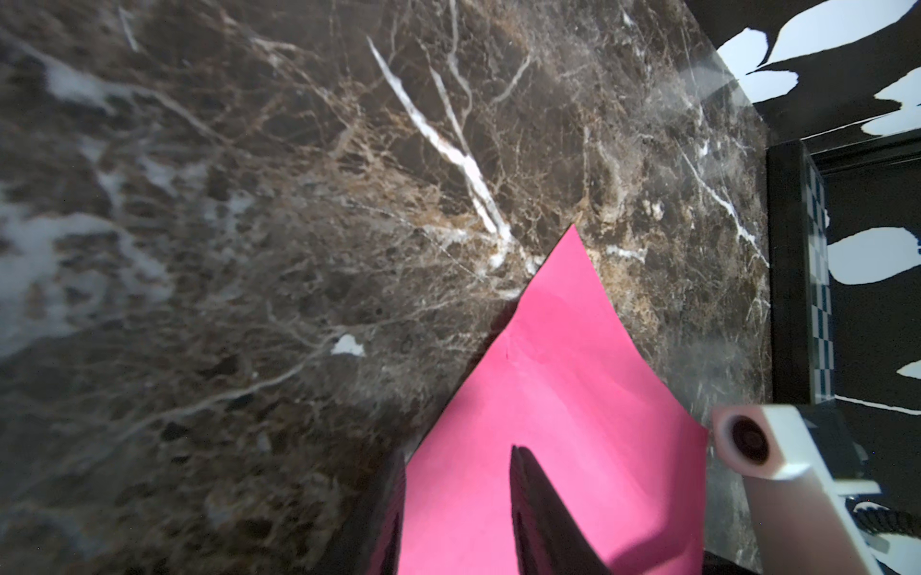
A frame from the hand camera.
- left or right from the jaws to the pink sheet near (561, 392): right
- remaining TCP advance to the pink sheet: 3.7 centimetres
